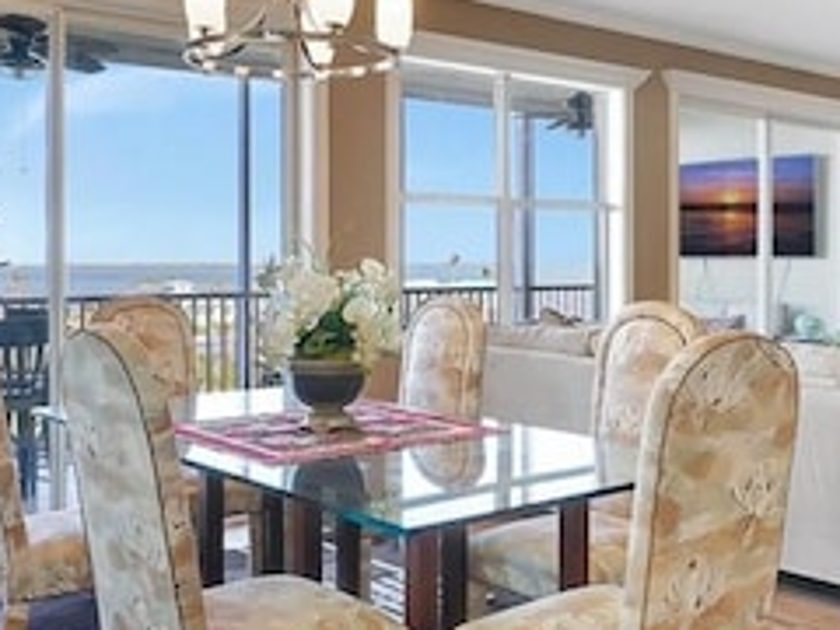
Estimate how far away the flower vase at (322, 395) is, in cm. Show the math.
Endpoints: (288, 376), (367, 376)
Physical span ≈ 21.4 cm
Span in the image = 367 - 288 = 79 px
Focal length ≈ 1140 px
Distance = focal length × physical span / span in the image = 1140 × 21.4 / 79 = 308.8 cm
